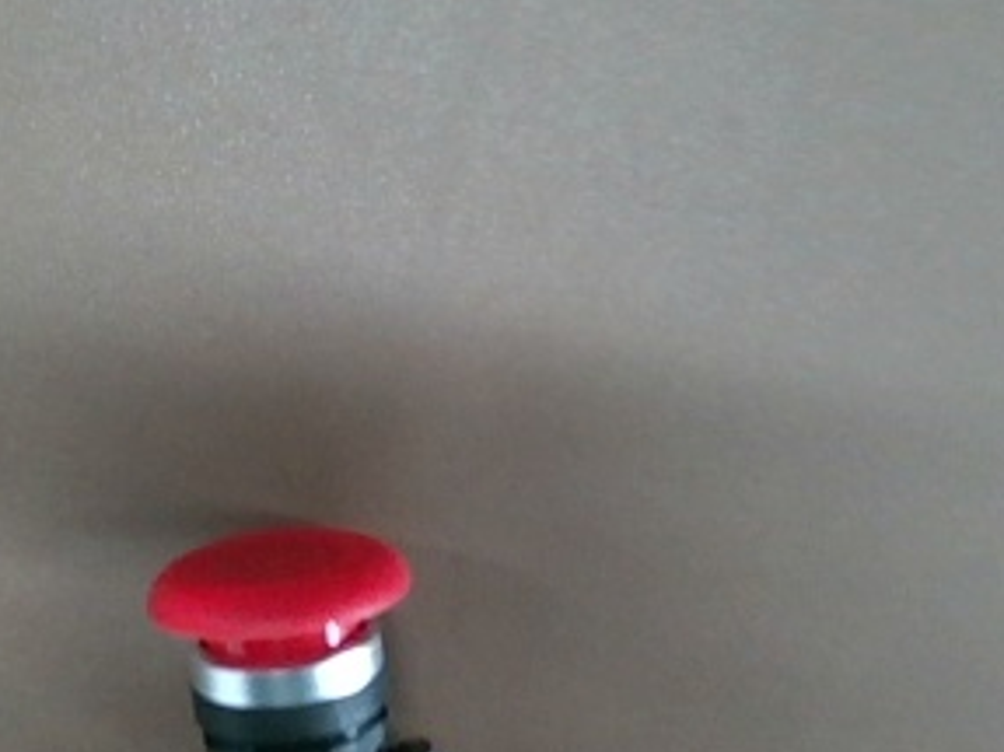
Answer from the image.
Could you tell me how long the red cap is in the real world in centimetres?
~3.7cm.
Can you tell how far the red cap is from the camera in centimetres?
~19.2cm.
